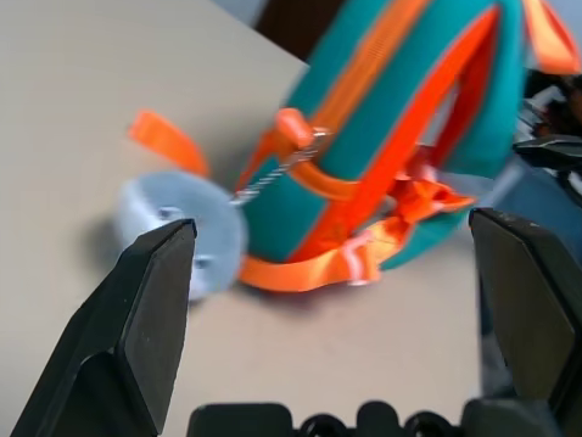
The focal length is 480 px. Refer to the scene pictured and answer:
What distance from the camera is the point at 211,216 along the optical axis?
290 mm

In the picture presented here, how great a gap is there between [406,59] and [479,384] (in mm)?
276

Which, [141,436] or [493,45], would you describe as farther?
[493,45]

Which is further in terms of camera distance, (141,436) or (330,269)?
(330,269)

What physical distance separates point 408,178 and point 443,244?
24.7cm

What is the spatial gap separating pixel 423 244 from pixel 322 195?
0.108 metres

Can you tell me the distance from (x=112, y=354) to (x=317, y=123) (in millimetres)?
227

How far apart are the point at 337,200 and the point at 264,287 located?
0.079 meters

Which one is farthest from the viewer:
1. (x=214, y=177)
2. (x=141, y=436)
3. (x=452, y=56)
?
(x=214, y=177)

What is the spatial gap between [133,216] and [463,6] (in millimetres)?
220

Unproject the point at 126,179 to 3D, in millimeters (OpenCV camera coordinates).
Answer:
(-125, -30, 365)

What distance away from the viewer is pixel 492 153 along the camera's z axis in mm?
329

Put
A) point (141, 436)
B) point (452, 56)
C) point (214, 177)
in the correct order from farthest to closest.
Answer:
point (214, 177), point (452, 56), point (141, 436)

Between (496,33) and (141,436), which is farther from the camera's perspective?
(496,33)

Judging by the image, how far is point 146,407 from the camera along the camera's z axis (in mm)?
92

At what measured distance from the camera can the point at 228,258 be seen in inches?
11.34

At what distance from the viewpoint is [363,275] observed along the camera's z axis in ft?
1.049

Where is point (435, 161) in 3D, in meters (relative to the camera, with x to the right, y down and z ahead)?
(0.104, -0.041, 0.343)

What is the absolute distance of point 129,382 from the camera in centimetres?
8.7

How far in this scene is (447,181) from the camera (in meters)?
0.347

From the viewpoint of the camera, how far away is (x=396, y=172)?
30.7 cm

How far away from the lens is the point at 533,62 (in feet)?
1.020

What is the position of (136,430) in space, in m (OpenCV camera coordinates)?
(-0.030, 0.042, 0.095)
